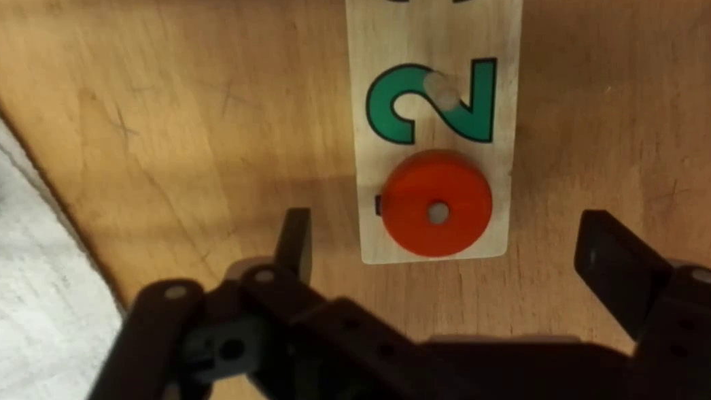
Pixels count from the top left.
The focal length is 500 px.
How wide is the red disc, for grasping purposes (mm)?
~37 mm
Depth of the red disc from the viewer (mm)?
~163 mm
